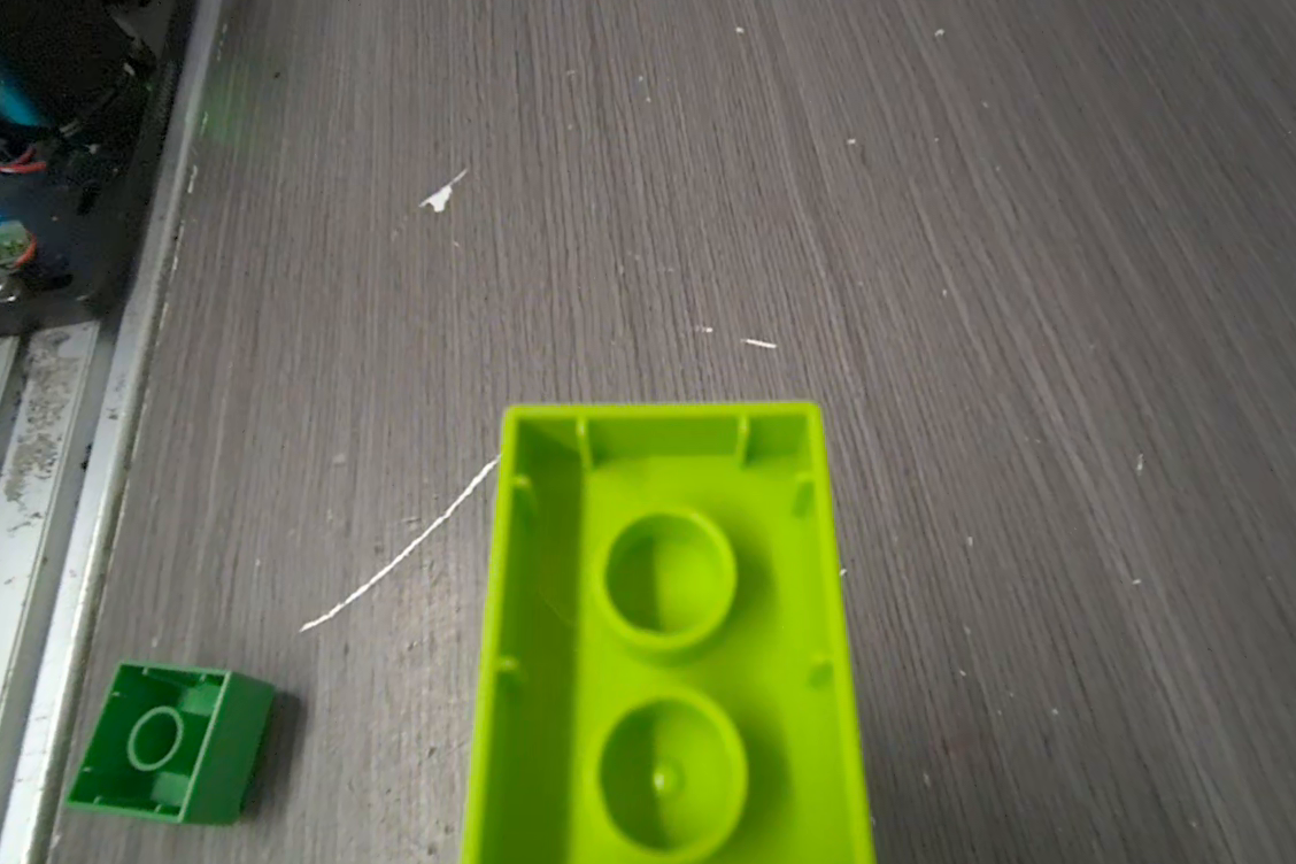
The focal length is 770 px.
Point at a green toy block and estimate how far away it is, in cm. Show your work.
Location: (170, 754)
Opposite edges: (98, 723), (252, 767)
Size in pixels = sqrt((252 - 98)^2 + (767 - 723)^2) = 160 px
Physical size: about 3.8 cm
Distance from the camera = focal length * physical size / size in pixels = 770 * 3.8 / 160 = 18.3 cm
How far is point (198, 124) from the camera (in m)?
0.308
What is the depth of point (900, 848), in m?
0.171
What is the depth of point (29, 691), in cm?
21.4
